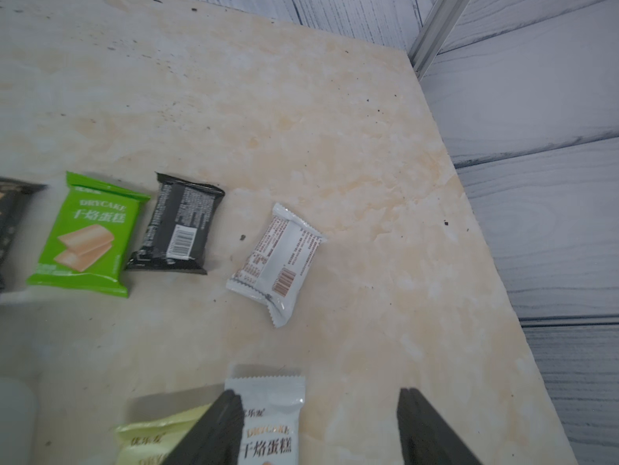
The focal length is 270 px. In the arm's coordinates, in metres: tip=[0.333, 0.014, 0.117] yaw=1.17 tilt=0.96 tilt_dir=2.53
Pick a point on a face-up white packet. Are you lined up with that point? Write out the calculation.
Face-up white packet: at (277, 417)
Where the gripper would land, going straight down: (282, 387)
Offset right in the picture: about -0.002 m
Offset up in the picture: about -0.016 m
Picture right, in the arm's axes = (cos(yaw), sin(yaw)) = (cos(1.17), sin(1.17)) = (0.390, 0.921)
Picture up, in the arm's axes = (-sin(yaw), cos(yaw)) = (-0.921, 0.390)
Move = offset right * picture right + offset up * picture up = -0.002 * (0.390, 0.921) + (-0.016) * (-0.921, 0.390) = (0.014, -0.008) m
Goal = tip + move = (0.333, 0.014) + (0.014, -0.008) = (0.347, 0.006) m
Length of the move = sqrt(0.014^2 + (-0.008)^2) = 0.016 m
Lined up (within 0.02 m)? 0.016 < 0.02, so yes
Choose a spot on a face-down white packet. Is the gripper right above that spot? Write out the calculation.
Face-down white packet: at (277, 263)
Where the gripper would land, going straight down: (282, 387)
Offset right in the picture: about -0.011 m
Offset up in the picture: about 0.081 m
Picture right, in the arm's axes = (cos(yaw), sin(yaw)) = (cos(1.17), sin(1.17)) = (0.390, 0.921)
Picture up, in the arm's axes = (-sin(yaw), cos(yaw)) = (-0.921, 0.390)
Move = offset right * picture right + offset up * picture up = -0.011 * (0.390, 0.921) + 0.081 * (-0.921, 0.390) = (-0.079, 0.021) m
Goal = tip + move = (0.333, 0.014) + (-0.079, 0.021) = (0.254, 0.035) m
Length of the move = sqrt((-0.079)^2 + 0.021^2) = 0.082 m
Lined up (within 0.02 m)? 0.082 >= 0.02, so no
